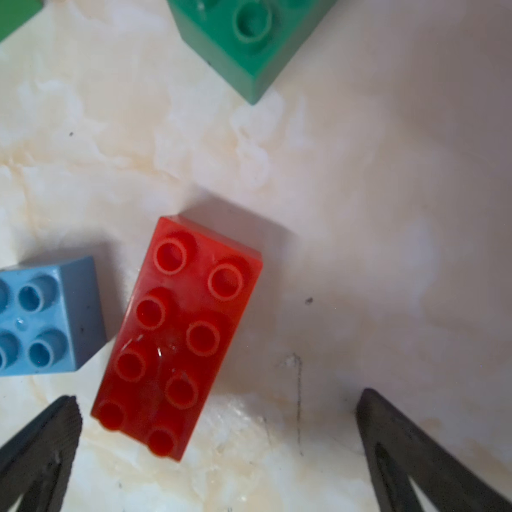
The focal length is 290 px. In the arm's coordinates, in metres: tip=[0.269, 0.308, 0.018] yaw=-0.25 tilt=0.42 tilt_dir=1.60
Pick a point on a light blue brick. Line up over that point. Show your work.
Light blue brick: pixel (35, 308)
Where the gripper would land: (223, 396)
Error right in the image ~ -0.054 m
Error up in the image ~ 0.034 m
Image right, in the arm's axes = (cos(yaw), sin(yaw)) = (cos(-0.25), sin(-0.25)) = (0.969, -0.247)
Image up, in the arm's axes = (-sin(yaw), cos(yaw)) = (0.247, 0.969)
Move = error right * image right + error up * image up = -0.054 * (0.969, -0.247) + 0.034 * (0.247, 0.969) = (-0.044, 0.046) m
Goal = tip + move = (0.269, 0.308) + (-0.044, 0.046) = (0.225, 0.354) m
Length of the move = sqrt((-0.044)**2 + 0.046**2) = 0.064 m
Already lined up (within 0.02 m)? 0.064 >= 0.02, so no
